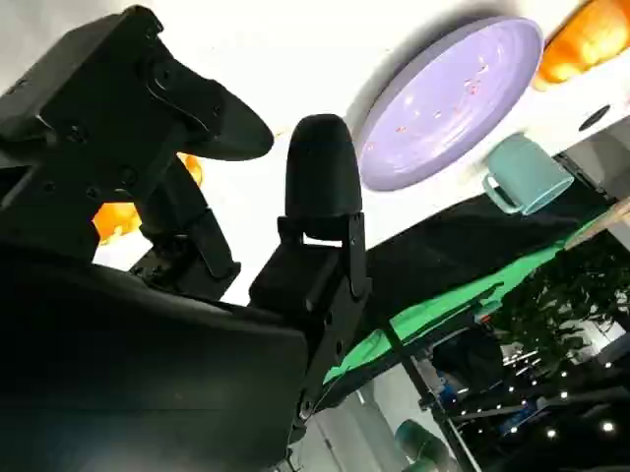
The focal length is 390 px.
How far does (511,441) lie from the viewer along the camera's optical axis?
452.8cm

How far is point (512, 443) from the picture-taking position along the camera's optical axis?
14.846 ft

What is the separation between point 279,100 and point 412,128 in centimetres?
16.3

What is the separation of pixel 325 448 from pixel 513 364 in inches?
118.13

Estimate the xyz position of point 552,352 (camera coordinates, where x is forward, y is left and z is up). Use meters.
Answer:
(3.716, -2.306, -1.098)

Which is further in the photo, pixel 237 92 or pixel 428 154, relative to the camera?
pixel 428 154

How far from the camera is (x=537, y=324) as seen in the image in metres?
3.715

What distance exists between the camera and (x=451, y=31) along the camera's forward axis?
0.958 feet

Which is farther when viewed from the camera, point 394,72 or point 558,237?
point 558,237

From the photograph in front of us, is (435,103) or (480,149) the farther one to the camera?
(480,149)

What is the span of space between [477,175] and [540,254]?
0.557 meters

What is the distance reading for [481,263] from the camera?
0.913m

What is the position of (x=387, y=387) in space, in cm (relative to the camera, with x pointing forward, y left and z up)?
(196.7, -36.7, -75.9)

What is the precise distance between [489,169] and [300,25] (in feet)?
1.387

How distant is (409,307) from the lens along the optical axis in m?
0.860

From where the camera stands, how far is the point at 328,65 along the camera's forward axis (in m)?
0.263

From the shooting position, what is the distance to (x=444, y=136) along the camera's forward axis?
41.5cm
